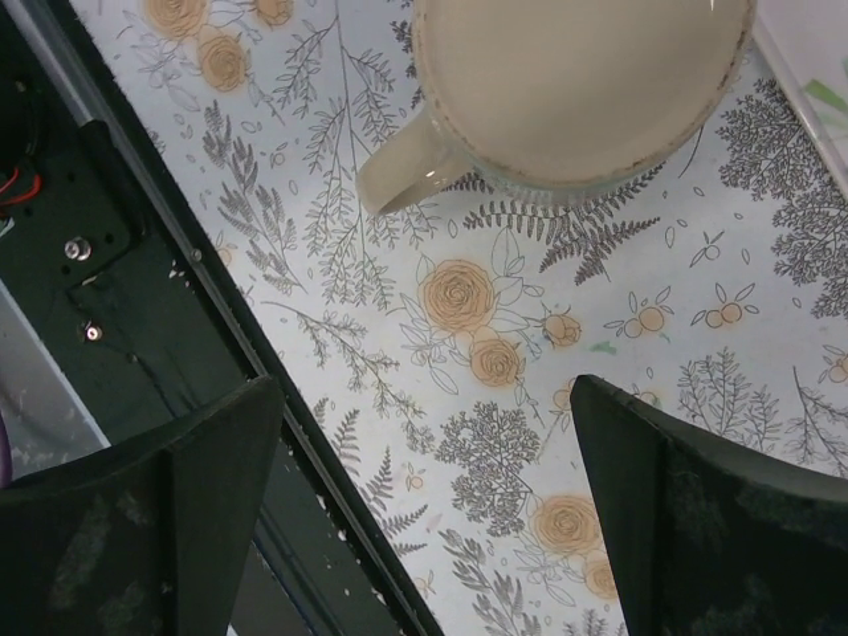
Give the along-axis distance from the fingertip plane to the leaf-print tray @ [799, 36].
Roughly 0.148 metres.

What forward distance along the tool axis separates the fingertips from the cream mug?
Roughly 0.031 metres.

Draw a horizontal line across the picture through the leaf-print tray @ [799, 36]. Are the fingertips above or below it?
Below.

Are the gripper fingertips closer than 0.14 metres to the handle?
Yep.

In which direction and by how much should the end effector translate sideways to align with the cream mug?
Right 0.031 metres.

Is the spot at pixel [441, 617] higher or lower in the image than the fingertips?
Lower.

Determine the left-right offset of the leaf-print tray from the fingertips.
Right 0.157 metres.

